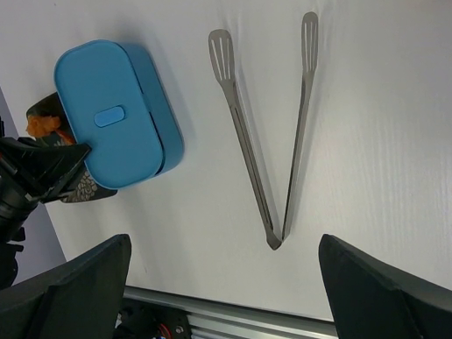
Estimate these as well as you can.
teleop here, will the blue lid at x=100, y=94 fit between the pads at 200 millimeters open? (Y/N)
Y
Need depth of the blue lid at x=100, y=94 from the camera.
About 453 millimeters
length the blue lid at x=100, y=94 please
About 187 millimeters
